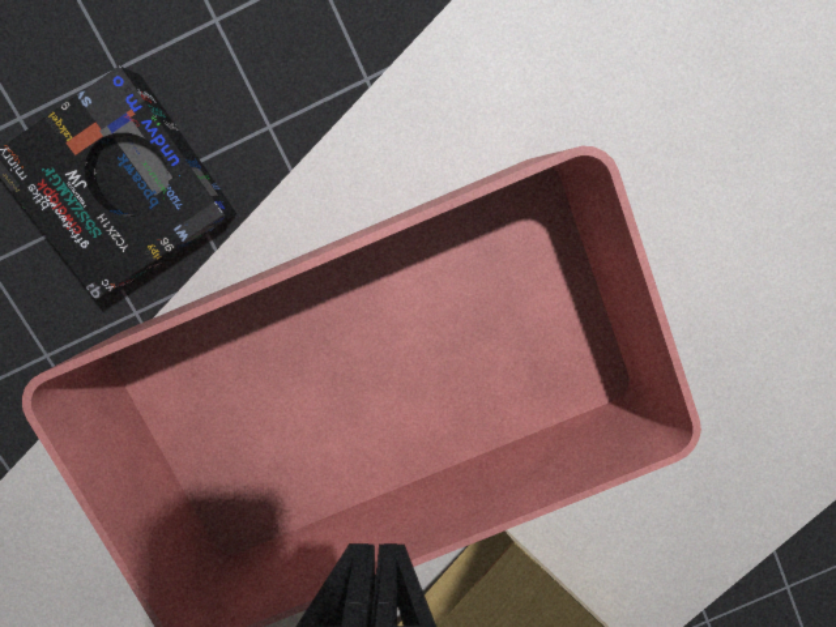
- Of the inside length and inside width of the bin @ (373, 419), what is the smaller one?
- about 12 cm
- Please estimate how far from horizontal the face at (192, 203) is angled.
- about 0°
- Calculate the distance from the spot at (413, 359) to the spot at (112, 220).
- about 14 cm
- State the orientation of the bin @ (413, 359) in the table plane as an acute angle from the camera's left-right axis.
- about 23°
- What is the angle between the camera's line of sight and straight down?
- about 12°
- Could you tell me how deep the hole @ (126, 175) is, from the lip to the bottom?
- about 1 cm
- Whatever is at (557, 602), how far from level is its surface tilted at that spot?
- about 13°
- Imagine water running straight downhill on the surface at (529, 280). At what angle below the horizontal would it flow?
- about 0°
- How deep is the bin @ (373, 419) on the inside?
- about 6 cm
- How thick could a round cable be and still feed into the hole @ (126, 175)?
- about 3 cm
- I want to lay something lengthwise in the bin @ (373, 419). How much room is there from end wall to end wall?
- about 22 cm
